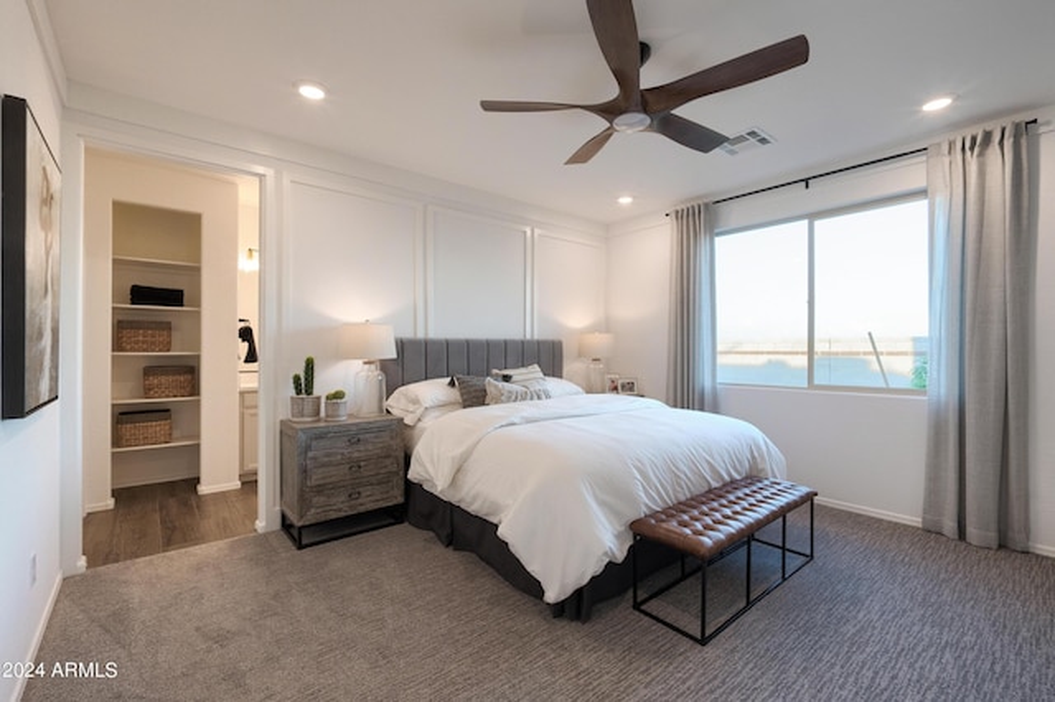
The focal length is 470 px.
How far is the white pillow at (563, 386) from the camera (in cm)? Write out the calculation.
Opposite edges: (548, 390), (585, 390)
Physical size: about 32.0 cm
Size in pixels = 585 - 548 = 37 px
Distance = focal length * physical size / size in pixels = 470 * 32.0 / 37 = 406.5 cm
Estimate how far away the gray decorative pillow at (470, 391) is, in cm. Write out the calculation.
Opposite edges: (455, 387), (486, 387)
Physical size: about 23.7 cm
Size in pixels = 486 - 455 = 31 px
Distance = focal length * physical size / size in pixels = 470 * 23.7 / 31 = 359.3 cm
